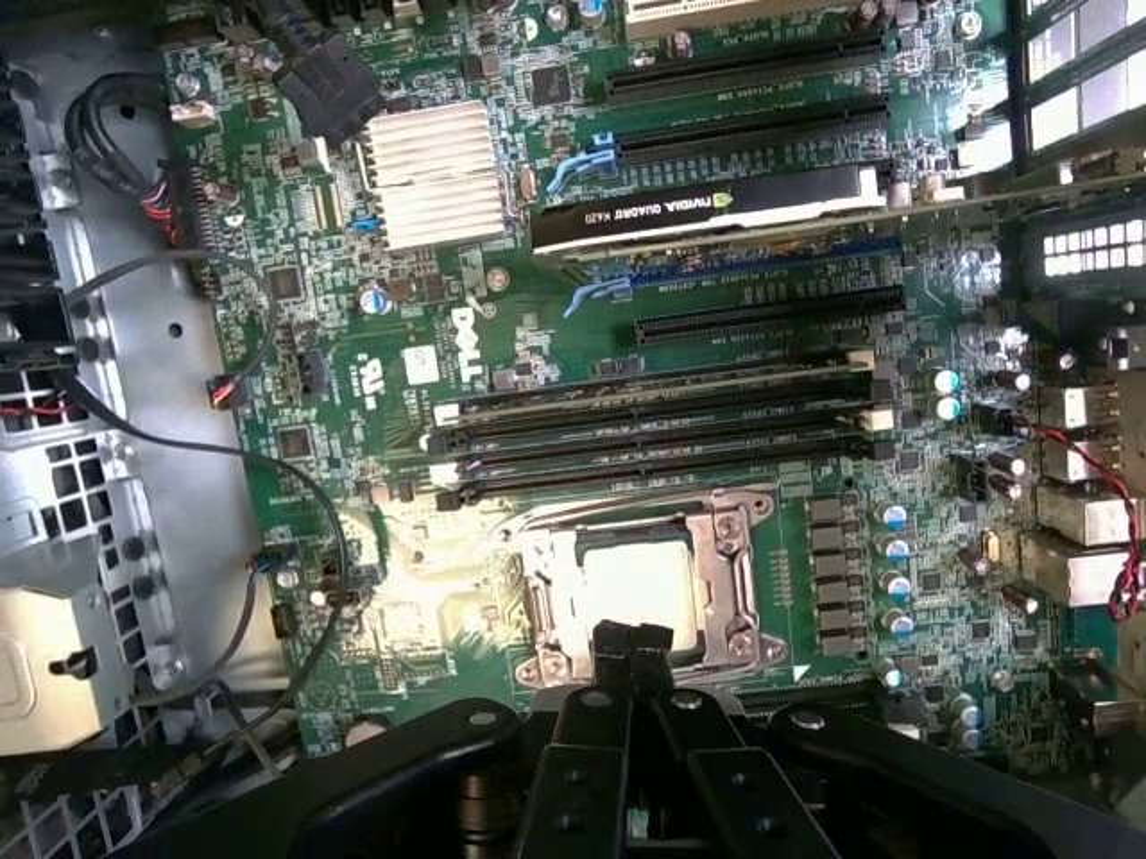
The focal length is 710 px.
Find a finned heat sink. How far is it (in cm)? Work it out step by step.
Pixel: (430, 170)
Endpoints: (423, 110), (446, 242)
Apparent size = √((446 - 423)² + (242 - 110)²) = 134 px
Real size ≈ 4.4 cm
Distance from the camera = focal length × real size / apparent size = 710 × 4.4 / 134 = 23.3 cm
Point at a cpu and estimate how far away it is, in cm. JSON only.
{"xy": [640, 584], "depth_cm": 25.9}
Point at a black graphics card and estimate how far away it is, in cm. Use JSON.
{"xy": [717, 206], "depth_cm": 17.6}
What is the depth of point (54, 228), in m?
0.267
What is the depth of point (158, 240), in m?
0.273
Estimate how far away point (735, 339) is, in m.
0.249
